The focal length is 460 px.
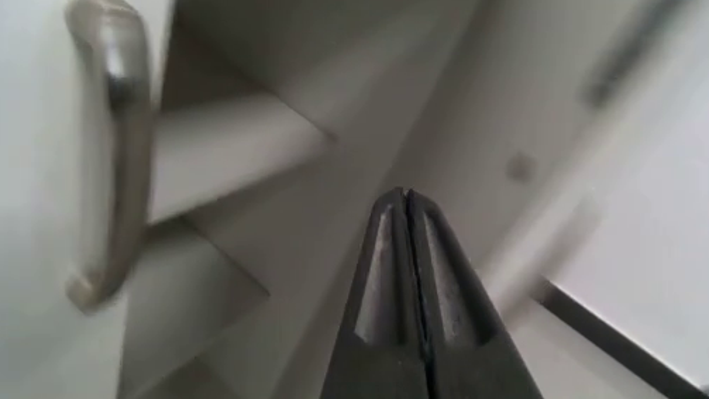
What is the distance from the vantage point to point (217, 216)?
373 millimetres

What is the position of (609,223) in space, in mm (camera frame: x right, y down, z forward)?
(636, 60, 1109)

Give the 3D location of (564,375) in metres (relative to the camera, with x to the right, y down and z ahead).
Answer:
(0.545, 0.458, 1.137)

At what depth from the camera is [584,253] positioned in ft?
3.78

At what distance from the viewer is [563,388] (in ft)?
3.63

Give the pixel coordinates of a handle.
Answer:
(116,134)

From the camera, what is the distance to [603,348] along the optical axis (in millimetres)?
1185

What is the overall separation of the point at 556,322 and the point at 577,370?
15.1 centimetres

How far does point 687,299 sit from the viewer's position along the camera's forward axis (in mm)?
1059

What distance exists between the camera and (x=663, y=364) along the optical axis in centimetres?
110.2

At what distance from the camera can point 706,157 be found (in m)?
0.96

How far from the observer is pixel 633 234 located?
1086mm
